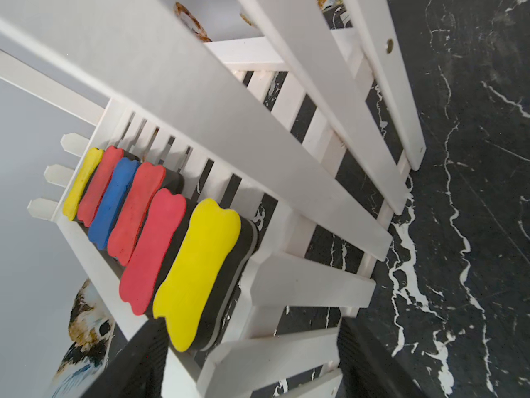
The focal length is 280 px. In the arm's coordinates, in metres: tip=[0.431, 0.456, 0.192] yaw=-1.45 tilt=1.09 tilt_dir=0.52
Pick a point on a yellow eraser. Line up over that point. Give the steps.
Yellow eraser: pixel (95, 154)
Spot straight below the gripper: (391, 336)
Error right in the image ≈ -0.233 m
Error up in the image ≈ 0.158 m
Image right, in the arm's axes = (cos(yaw), sin(yaw)) = (cos(-1.45), sin(-1.45)) = (0.121, -0.993)
Image up, in the arm's axes = (-sin(yaw), cos(yaw)) = (0.993, 0.121)
Move = error right * image right + error up * image up = -0.233 * (0.121, -0.993) + 0.158 * (0.993, 0.121) = (0.129, 0.250) m
Target = tip + move = (0.431, 0.456) + (0.129, 0.250) = (0.560, 0.706) m
Distance to move = sqrt(0.129^2 + 0.250^2) = 0.281 m
Already lined up (within 0.02 m)? 0.281 >= 0.02, so no
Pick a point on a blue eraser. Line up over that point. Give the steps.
Blue eraser: pixel (125, 168)
Spot straight below the gripper: (391, 336)
Error right in the image ≈ -0.159 m
Error up in the image ≈ 0.118 m
Image right, in the arm's axes = (cos(yaw), sin(yaw)) = (cos(-1.45), sin(-1.45)) = (0.121, -0.993)
Image up, in the arm's axes = (-sin(yaw), cos(yaw)) = (0.993, 0.121)
Move = error right * image right + error up * image up = -0.159 * (0.121, -0.993) + 0.118 * (0.993, 0.121) = (0.098, 0.172) m
Target = tip + move = (0.431, 0.456) + (0.098, 0.172) = (0.529, 0.628) m
Distance to move = sqrt(0.098^2 + 0.172^2) = 0.198 m
Already lined up (within 0.02 m)? 0.198 >= 0.02, so no
